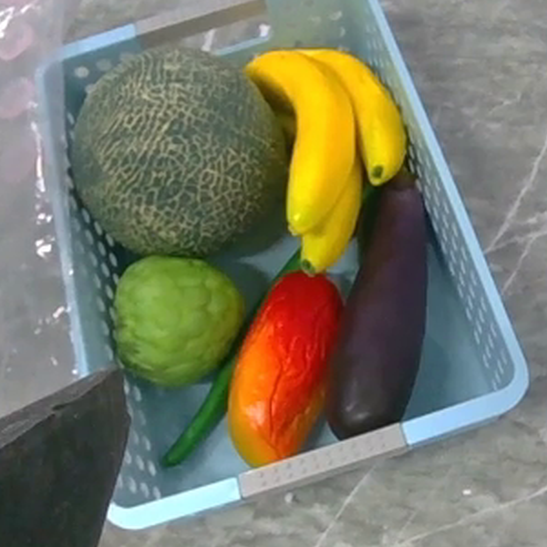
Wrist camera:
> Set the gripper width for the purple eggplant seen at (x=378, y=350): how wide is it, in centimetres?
4.3
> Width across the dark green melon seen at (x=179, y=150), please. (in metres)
0.114
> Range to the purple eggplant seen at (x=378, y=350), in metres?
0.400
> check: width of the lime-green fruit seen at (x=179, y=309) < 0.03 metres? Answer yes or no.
No
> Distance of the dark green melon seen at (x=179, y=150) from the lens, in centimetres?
40.7
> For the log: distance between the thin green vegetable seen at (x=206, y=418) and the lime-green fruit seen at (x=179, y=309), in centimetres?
7.0
